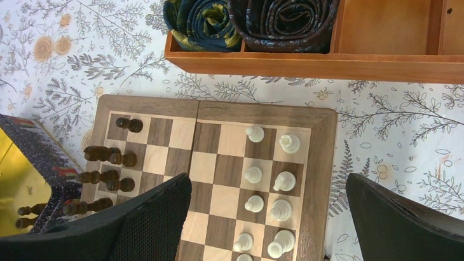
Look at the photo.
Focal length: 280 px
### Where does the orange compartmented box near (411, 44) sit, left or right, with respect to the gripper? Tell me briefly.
Looks like right.

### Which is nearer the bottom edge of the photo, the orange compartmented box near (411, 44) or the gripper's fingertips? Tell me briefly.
The gripper's fingertips are closer to the bottom edge than the orange compartmented box near (411, 44).

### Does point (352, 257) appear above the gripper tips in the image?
No.

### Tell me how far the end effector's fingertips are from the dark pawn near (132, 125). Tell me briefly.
Around 0.223 m, I'd say.

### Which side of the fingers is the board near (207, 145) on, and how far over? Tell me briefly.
Close to 0.065 m left.

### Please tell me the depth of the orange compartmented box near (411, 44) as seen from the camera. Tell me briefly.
The camera is 0.260 m from the orange compartmented box near (411, 44).

